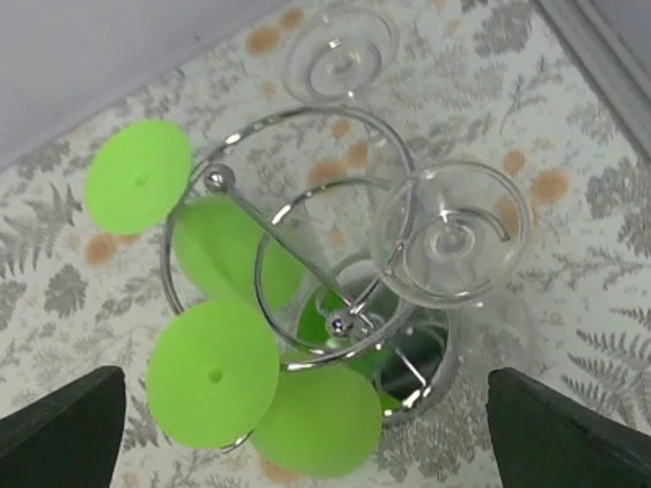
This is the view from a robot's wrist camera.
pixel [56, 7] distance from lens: 67.4 centimeters
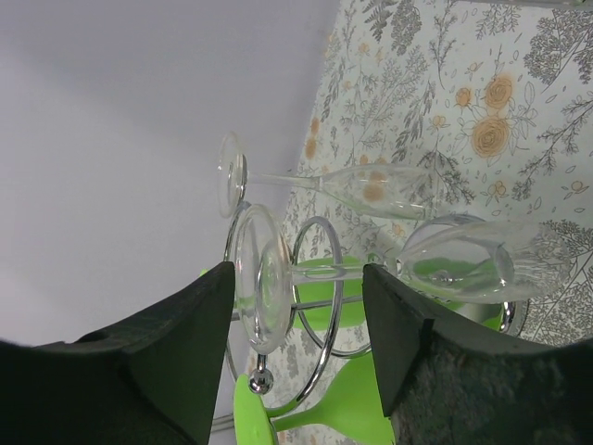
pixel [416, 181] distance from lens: 43.2 centimeters
